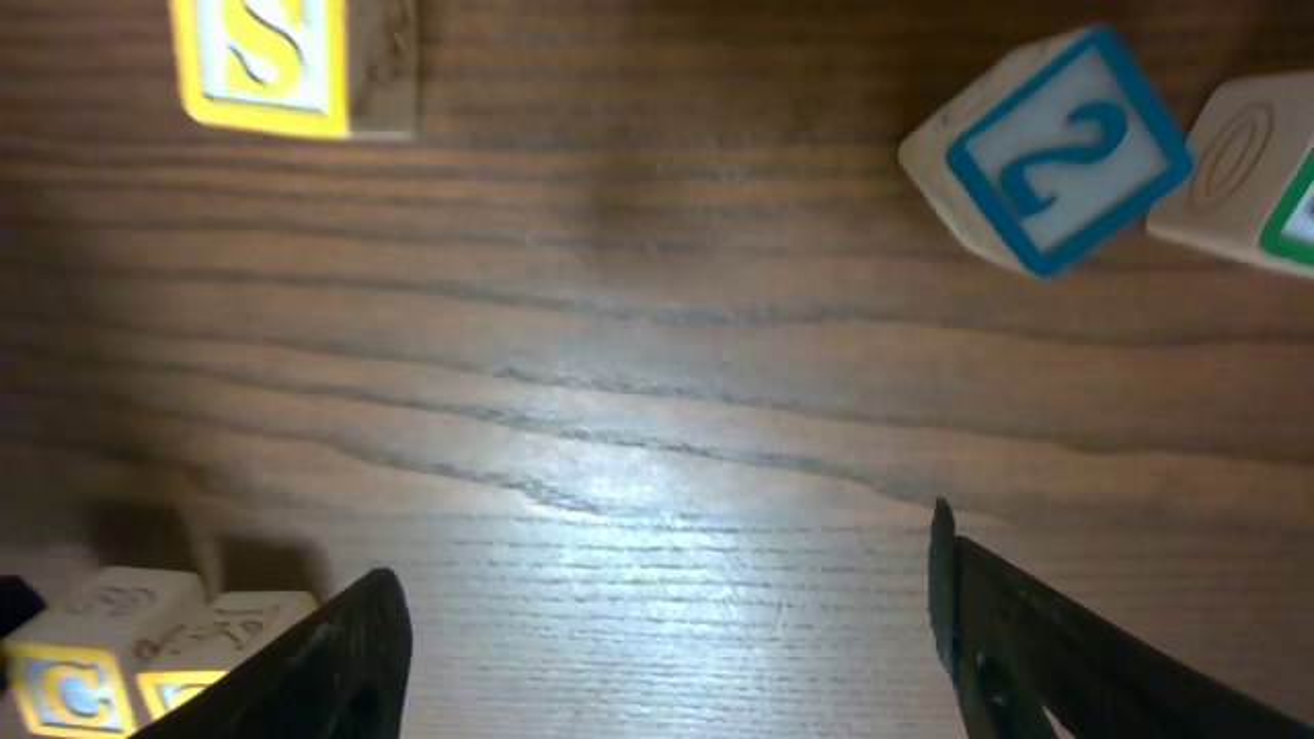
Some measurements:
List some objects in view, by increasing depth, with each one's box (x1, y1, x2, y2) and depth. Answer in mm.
- wooden alphabet block: [899, 27, 1193, 277]; 106 mm
- wooden alphabet block: [170, 0, 419, 140]; 112 mm
- wooden alphabet block: [1148, 72, 1314, 277]; 112 mm
- wooden alphabet block: [2, 567, 203, 737]; 162 mm
- wooden alphabet block: [138, 591, 316, 718]; 174 mm

